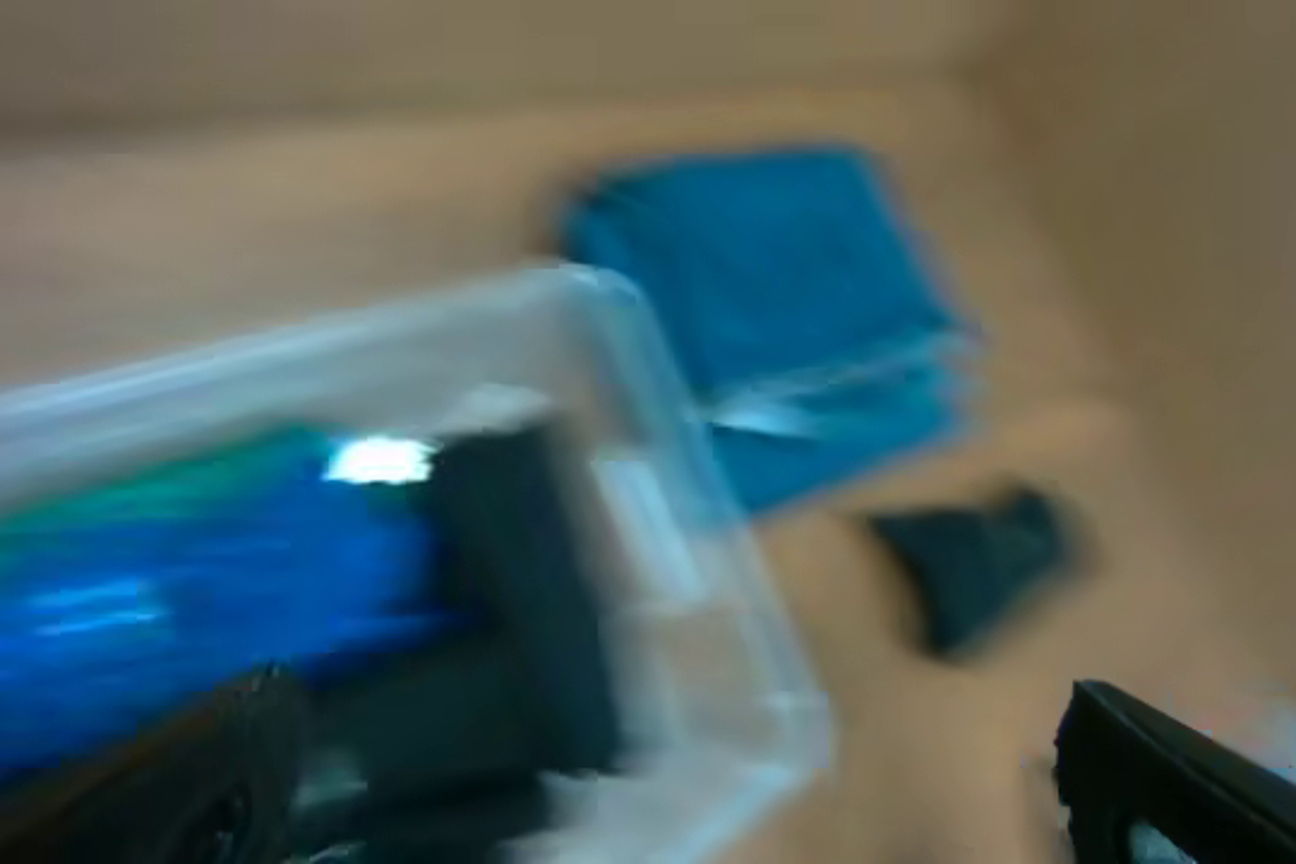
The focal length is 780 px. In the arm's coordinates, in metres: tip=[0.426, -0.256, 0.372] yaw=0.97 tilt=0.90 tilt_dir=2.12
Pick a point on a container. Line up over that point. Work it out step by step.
Container: at (447, 361)
Spot straight below the gripper: (377, 707)
Gap right in the image ≈ 0.017 m
Gap up in the image ≈ 0.177 m
Image right, in the arm's axes = (cos(yaw), sin(yaw)) = (cos(0.97), sin(0.97)) = (0.565, 0.825)
Image up, in the arm's axes = (-sin(yaw), cos(yaw)) = (-0.825, 0.565)
Move = gap right × image right + gap up × image up = 0.017 × (0.565, 0.825) + 0.177 × (-0.825, 0.565) = (-0.136, 0.114) m
Goal = tip + move = (0.426, -0.256) + (-0.136, 0.114) = (0.290, -0.142) m
Distance to move = √((-0.136)² + 0.114²) = 0.177 m
Lined up before moving (within 0.02 m)? 0.177 ≥ 0.02, so no
